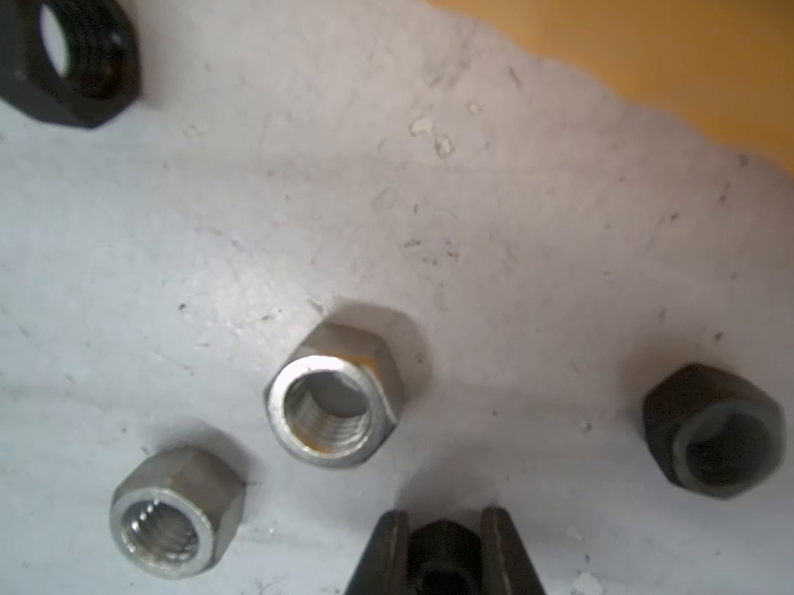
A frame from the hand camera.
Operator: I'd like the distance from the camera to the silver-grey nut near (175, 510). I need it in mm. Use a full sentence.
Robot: From the viewpoint of this photo, the silver-grey nut near (175, 510) is 93 mm away.
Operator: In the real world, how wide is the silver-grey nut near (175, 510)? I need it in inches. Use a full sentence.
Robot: The silver-grey nut near (175, 510) has a width of 1.0 in.
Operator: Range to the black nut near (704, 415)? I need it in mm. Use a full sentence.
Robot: The distance from the camera to the black nut near (704, 415) is 72 mm.
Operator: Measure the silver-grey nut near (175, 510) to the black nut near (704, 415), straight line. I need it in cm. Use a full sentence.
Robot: The segment joining the silver-grey nut near (175, 510) and the black nut near (704, 415) has a length of 11.3 cm.
